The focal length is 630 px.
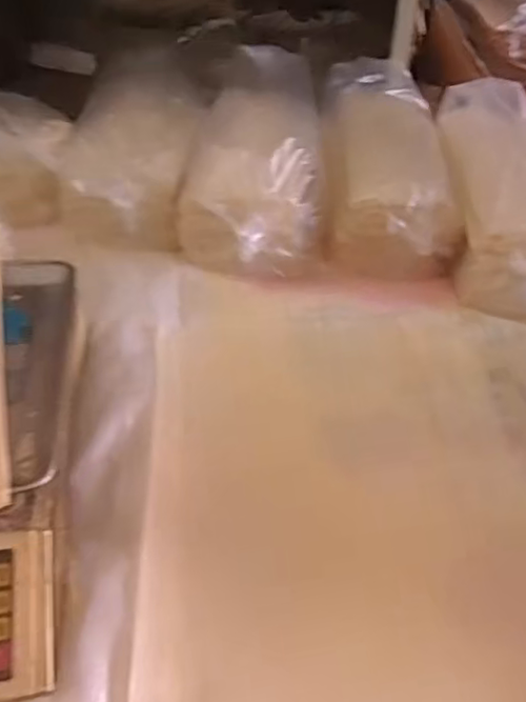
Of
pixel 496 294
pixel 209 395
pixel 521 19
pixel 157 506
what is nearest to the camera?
pixel 157 506

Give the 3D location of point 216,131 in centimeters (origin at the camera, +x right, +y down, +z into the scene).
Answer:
(-5.3, -25.1, 71.8)

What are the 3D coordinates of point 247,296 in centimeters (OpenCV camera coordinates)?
(-1.5, -5.8, 67.1)

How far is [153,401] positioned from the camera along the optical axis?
22.58 inches

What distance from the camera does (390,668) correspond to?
440 mm

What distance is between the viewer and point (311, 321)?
2.148ft

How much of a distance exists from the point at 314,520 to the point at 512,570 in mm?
157

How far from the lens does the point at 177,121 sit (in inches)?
28.85

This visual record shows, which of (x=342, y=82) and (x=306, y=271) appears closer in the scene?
(x=306, y=271)

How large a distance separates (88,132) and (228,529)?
1.465 ft

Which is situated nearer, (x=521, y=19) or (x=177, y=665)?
(x=177, y=665)

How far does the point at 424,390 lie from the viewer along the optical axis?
1.937 ft

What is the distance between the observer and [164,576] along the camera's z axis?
0.47 metres

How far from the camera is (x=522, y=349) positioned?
621mm

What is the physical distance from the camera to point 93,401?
558mm

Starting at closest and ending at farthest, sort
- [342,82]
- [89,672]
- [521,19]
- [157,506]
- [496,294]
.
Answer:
1. [89,672]
2. [157,506]
3. [496,294]
4. [342,82]
5. [521,19]

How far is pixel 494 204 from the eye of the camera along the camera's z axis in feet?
2.06

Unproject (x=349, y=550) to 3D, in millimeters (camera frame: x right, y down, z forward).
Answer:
(68, 153, 493)

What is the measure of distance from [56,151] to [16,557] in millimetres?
470

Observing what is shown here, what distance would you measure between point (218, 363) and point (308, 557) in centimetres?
20.4

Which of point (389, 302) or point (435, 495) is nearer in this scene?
point (435, 495)

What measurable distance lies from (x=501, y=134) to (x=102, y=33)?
2.810ft

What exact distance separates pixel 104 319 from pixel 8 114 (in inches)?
11.60
